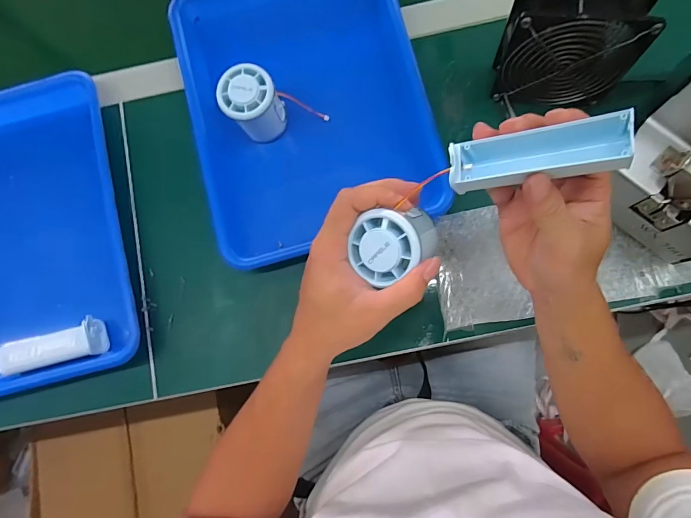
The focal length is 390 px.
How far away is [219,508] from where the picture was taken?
330mm

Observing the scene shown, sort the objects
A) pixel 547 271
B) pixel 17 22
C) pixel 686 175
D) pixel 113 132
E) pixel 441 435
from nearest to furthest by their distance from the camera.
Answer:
pixel 547 271 → pixel 686 175 → pixel 441 435 → pixel 113 132 → pixel 17 22

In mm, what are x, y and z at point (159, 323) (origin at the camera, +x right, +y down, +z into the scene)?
(-203, 74, 447)

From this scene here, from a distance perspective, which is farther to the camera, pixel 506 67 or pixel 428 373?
pixel 428 373

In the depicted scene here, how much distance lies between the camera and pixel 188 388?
43.2 cm

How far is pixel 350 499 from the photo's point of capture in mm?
326

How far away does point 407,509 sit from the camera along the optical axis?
11.31 inches

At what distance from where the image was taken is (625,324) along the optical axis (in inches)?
39.97

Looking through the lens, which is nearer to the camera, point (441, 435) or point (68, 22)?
point (441, 435)

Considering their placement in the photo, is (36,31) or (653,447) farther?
(36,31)

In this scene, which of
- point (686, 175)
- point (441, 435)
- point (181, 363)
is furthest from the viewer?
point (181, 363)

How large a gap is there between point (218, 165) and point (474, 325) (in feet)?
1.07

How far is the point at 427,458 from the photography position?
0.35 m

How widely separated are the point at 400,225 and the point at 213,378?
28.7cm

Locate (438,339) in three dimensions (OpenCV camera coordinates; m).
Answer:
(0.099, 0.087, 0.395)

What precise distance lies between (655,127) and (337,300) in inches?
12.46

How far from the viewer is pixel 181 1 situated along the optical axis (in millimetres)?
479

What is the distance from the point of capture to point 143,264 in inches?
18.13

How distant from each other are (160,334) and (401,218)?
0.32 metres

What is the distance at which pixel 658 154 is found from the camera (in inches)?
12.35

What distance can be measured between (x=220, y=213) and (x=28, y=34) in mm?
816

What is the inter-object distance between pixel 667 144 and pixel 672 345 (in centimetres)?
97.1

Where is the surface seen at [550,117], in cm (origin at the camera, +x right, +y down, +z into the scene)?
(11.9, -8.1, 21.9)
